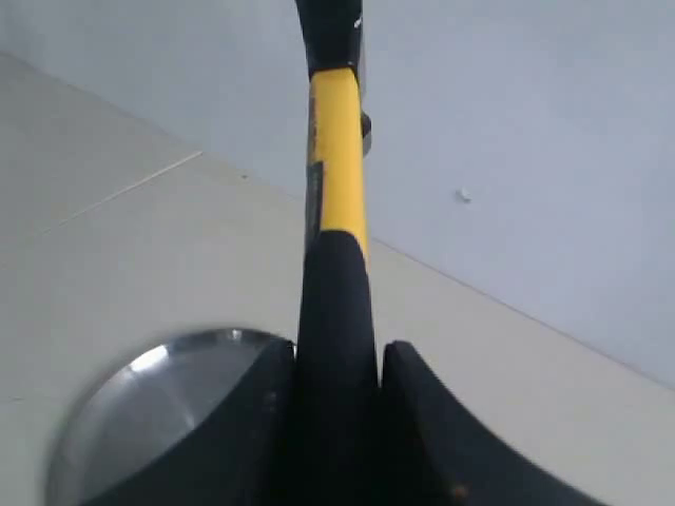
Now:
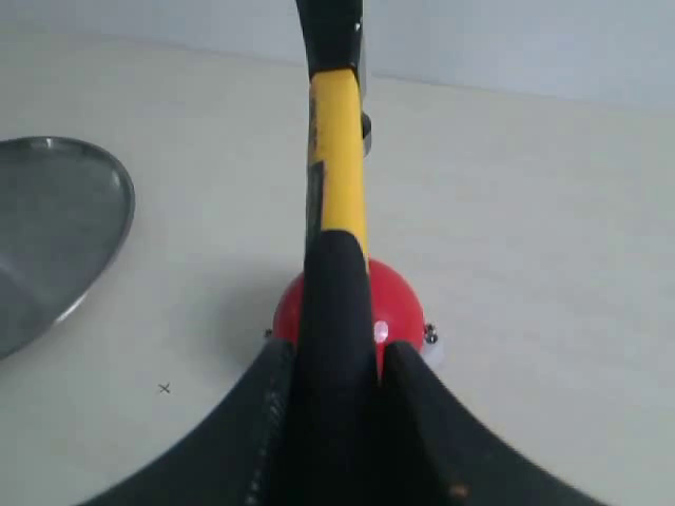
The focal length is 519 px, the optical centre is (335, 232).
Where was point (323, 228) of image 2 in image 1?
moved
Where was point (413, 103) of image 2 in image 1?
[666, 403]
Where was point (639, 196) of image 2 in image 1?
out of view
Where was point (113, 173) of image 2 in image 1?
hidden
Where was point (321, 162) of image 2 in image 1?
moved
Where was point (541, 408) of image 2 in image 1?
out of view
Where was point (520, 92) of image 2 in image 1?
out of view
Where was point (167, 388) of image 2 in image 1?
out of view
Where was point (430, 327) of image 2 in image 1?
out of view
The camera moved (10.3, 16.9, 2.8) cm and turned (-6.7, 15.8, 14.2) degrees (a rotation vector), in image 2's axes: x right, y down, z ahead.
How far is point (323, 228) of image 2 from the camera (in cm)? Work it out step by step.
Match in image 1: it moved, so can't triangulate
Depth ≈ 12.6 cm
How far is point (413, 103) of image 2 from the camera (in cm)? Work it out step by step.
Match in image 1: (666, 403)
Lens distortion: small
Without the rotation = (666, 403) rotated by (6.7, -15.8, -14.2) degrees = (507, 264)
Disparity in y = 264 - 103 = 161 px
Pixels from centre = 264 - 232 = 32 px
Depth = (focal length × move down - pixels from centre × move ahead) / disparity = (519 × 16.9 - 32 × 2.8) / 161 = (8771.1 - 89.6) / 161 = 8681.5 / 161 = 53.9 cm
